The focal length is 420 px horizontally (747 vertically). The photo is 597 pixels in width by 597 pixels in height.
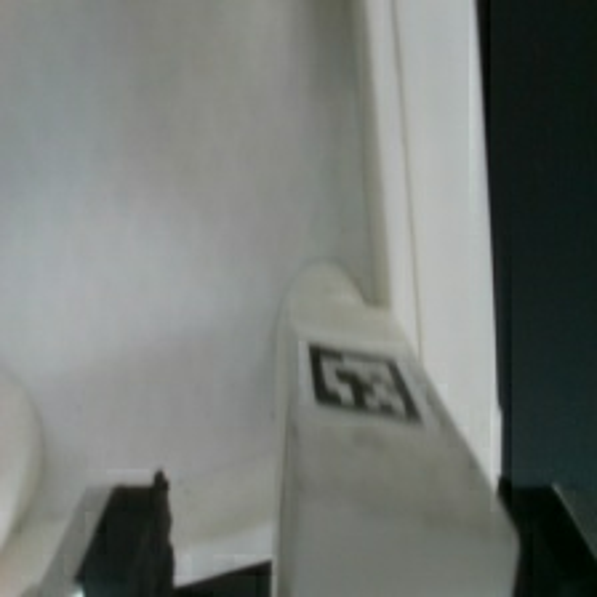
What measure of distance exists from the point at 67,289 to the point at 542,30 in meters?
0.16

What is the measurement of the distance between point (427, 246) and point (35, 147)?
12.1cm

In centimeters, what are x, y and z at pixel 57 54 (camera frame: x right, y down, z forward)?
(-7.5, -4.1, 13.0)

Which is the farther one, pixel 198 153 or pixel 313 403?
pixel 198 153

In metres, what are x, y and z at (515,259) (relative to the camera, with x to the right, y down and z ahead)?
(0.074, -0.007, 0.148)

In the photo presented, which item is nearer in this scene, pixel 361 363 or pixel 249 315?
pixel 361 363

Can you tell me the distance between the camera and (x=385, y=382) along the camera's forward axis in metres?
0.09

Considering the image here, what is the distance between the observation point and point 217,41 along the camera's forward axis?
13.3 cm

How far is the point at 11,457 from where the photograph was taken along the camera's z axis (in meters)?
0.14

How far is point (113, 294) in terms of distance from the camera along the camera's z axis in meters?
0.14

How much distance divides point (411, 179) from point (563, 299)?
0.07m

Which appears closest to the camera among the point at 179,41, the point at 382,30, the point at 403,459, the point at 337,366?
the point at 403,459

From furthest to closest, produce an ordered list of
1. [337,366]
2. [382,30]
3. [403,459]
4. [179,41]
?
[179,41]
[382,30]
[337,366]
[403,459]

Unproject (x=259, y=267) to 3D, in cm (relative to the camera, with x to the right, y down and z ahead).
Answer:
(-1.5, -0.5, 14.3)

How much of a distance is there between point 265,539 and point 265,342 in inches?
1.50

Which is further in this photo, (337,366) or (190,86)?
(190,86)

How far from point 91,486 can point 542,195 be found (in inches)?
6.57

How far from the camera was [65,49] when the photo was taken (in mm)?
130

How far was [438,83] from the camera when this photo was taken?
0.11m

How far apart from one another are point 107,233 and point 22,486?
0.06m

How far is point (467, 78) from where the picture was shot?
11.2cm

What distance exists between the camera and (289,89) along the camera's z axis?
0.14 meters

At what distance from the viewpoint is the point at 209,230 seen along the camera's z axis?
0.14 m
